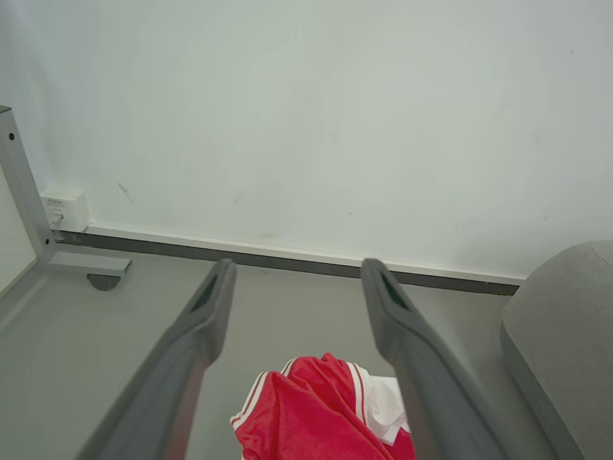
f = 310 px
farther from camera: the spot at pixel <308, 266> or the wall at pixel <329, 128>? the spot at pixel <308, 266>
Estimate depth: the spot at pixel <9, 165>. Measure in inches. about 20.6 inches
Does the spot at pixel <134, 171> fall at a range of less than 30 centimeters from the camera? no
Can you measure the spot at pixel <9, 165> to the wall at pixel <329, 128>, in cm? about 61.0 centimeters
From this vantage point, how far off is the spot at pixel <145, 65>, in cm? about 59.6 centimeters
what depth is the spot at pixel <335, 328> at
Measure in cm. about 71.5 centimeters
